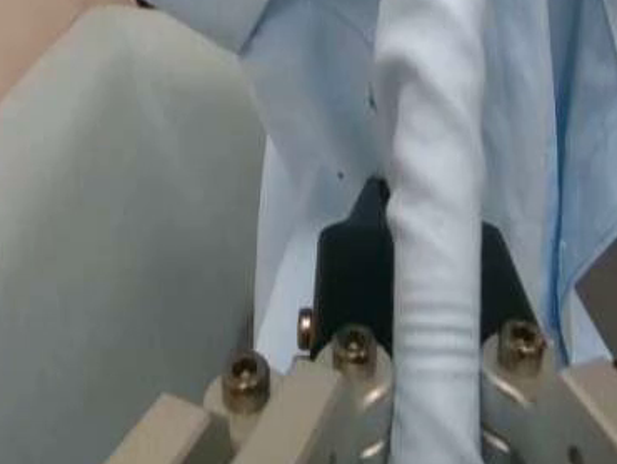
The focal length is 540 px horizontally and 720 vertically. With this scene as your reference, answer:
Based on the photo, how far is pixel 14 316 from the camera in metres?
0.504

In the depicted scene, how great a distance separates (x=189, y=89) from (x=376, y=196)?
59.2 cm

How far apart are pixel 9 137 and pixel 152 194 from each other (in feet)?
0.542

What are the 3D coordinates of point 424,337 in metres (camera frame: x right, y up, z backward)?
(0.022, -0.015, -0.100)

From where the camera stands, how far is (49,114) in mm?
592

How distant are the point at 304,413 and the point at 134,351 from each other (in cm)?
59.5

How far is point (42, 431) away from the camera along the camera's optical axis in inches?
20.30

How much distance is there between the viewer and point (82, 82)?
2.047 feet

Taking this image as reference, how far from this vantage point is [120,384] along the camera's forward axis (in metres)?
0.610

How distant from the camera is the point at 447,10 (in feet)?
0.338

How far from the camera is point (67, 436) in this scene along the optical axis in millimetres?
540

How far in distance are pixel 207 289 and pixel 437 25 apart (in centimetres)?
69.8

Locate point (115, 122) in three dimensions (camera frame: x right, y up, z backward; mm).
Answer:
(-223, 96, -640)

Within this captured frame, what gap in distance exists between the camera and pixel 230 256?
802 millimetres

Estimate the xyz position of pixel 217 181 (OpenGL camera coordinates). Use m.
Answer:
(-0.122, 0.052, -0.741)

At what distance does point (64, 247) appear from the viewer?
1.832 feet

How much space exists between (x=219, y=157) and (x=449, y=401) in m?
0.649
